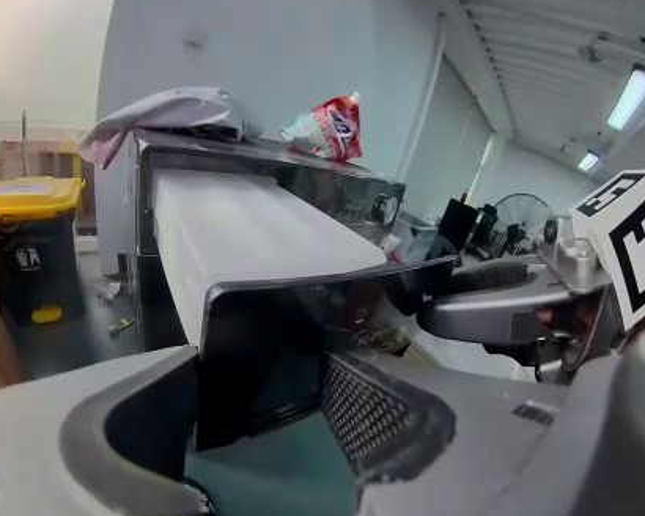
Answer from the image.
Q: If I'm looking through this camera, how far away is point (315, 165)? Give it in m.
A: Roughly 0.348 m
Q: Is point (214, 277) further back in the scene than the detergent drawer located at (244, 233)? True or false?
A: False
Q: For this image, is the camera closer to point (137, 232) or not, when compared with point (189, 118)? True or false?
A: True
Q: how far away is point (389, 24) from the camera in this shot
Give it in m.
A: Roughly 1.261 m
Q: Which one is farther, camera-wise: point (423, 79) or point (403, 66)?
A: Point (423, 79)
